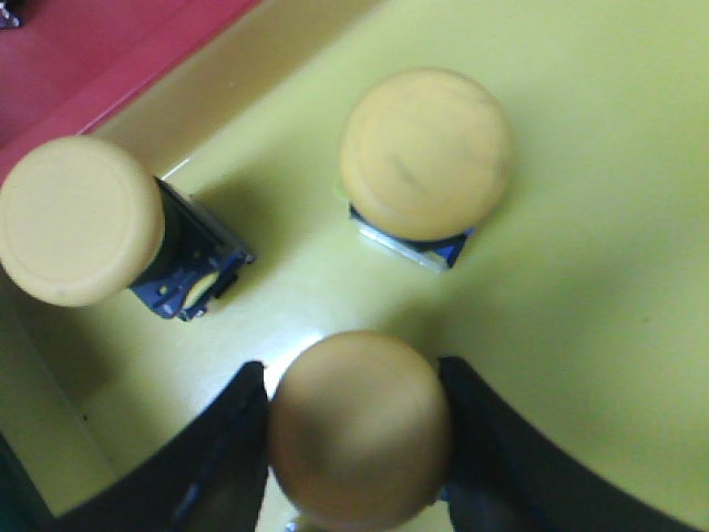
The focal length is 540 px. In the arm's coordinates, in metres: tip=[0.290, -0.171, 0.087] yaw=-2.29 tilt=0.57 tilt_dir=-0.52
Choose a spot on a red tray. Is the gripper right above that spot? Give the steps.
Red tray: at (101, 57)
Going straight down, the gripper lands at: (364, 403)
Offset right in the picture ≈ -0.106 m
Offset up in the picture ≈ 0.126 m
Picture right, in the arm's axes = (cos(yaw), sin(yaw)) = (cos(-2.29), sin(-2.29)) = (-0.659, -0.752)
Picture up, in the arm's axes = (-sin(yaw), cos(yaw)) = (0.752, -0.659)
Move = offset right × picture right + offset up × picture up = -0.106 × (-0.659, -0.752) + 0.126 × (0.752, -0.659) = (0.165, -0.003) m
Goal = tip + move = (0.290, -0.171) + (0.165, -0.003) = (0.455, -0.174) m
Length of the move = √(0.165² + (-0.003)²) = 0.165 m
Lined up (within 0.02 m)? 0.165 ≥ 0.02, so no
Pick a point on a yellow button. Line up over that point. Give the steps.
Yellow button: at (360, 430)
Going straight down, the gripper lands at: (364, 403)
Offset right in the picture ≈ 0.001 m
Offset up in the picture ≈ -0.003 m
Picture right, in the arm's axes = (cos(yaw), sin(yaw)) = (cos(-2.29), sin(-2.29)) = (-0.659, -0.752)
Picture up, in the arm's axes = (-sin(yaw), cos(yaw)) = (0.752, -0.659)
Move = offset right × picture right + offset up × picture up = 0.001 × (-0.659, -0.752) + (-0.003) × (0.752, -0.659) = (-0.003, 0.001) m
Goal = tip + move = (0.290, -0.171) + (-0.003, 0.001) = (0.287, -0.170) m
Length of the move = √((-0.003)² + 0.001²) = 0.003 m
Lined up before the move (within 0.02 m)? 0.003 < 0.02, so yes
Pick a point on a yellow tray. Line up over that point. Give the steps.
Yellow tray: at (587, 288)
Going straight down, the gripper lands at: (364, 403)
Offset right in the picture ≈ 0.066 m
Offset up in the picture ≈ 0.031 m
Picture right, in the arm's axes = (cos(yaw), sin(yaw)) = (cos(-2.29), sin(-2.29)) = (-0.659, -0.752)
Picture up, in the arm's axes = (-sin(yaw), cos(yaw)) = (0.752, -0.659)
Move = offset right × picture right + offset up × picture up = 0.066 × (-0.659, -0.752) + 0.031 × (0.752, -0.659) = (-0.020, -0.070) m
Goal = tip + move = (0.290, -0.171) + (-0.020, -0.070) = (0.270, -0.241) m
Length of the move = √((-0.020)² + (-0.070)²) = 0.073 m
Lined up before the move (within 0.02 m)? 0.073 ≥ 0.02, so no
